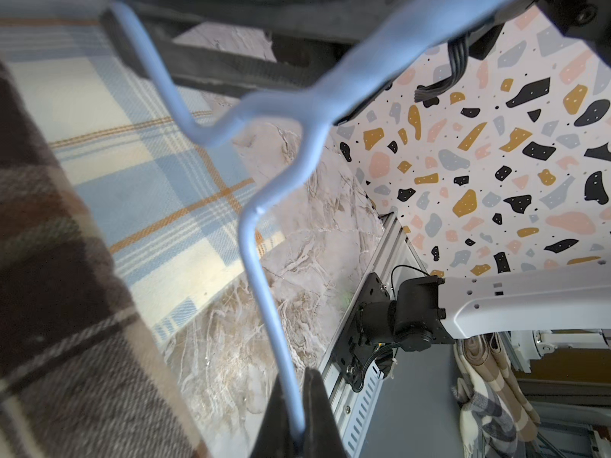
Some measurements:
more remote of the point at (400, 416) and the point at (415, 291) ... point at (400, 416)
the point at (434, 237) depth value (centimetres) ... 65.0
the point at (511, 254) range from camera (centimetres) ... 58.4
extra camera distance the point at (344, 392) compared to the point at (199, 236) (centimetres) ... 10.1
